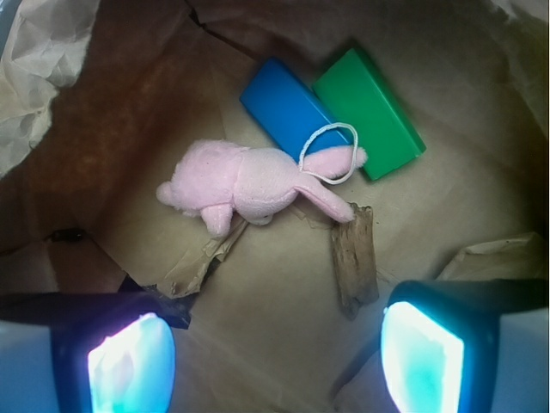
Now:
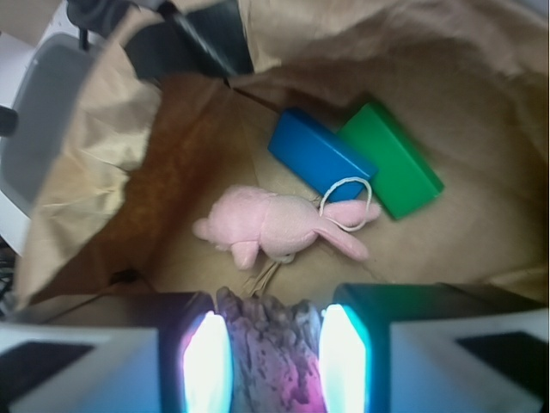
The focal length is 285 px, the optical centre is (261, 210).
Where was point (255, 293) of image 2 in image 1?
[216, 257]
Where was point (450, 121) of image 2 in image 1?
[437, 77]
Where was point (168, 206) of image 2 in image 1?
[123, 159]
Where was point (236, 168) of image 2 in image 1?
[202, 118]
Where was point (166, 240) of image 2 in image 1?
[120, 197]
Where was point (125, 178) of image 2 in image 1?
[55, 94]
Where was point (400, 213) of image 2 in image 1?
[379, 175]
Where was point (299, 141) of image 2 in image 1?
[274, 88]
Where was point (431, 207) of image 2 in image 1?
[409, 171]
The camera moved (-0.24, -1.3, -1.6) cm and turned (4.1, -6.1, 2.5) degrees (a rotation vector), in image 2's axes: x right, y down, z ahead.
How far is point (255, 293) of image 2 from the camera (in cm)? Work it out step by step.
In image 1: (216, 257)
Lens distortion: small
Without the rotation = (216, 257) rotated by (-4.1, 6.1, -2.5) degrees = (249, 279)
Disparity in y = 279 - 293 = -14 px
Pixels from centre = 279 - 210 = 69 px
Depth = (focal length * move down - pixels from centre * move ahead) / disparity = (285 * (-1.3) - 69 * (-1.6)) / (-14) = (-370.5 - (-110.4)) / (-14) = -260.1 / (-14) = 18.6 cm
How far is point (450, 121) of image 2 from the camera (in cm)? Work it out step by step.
In image 1: (437, 77)
Lens distortion: too large to triangulate
Depth by eye ~ 14.0 cm
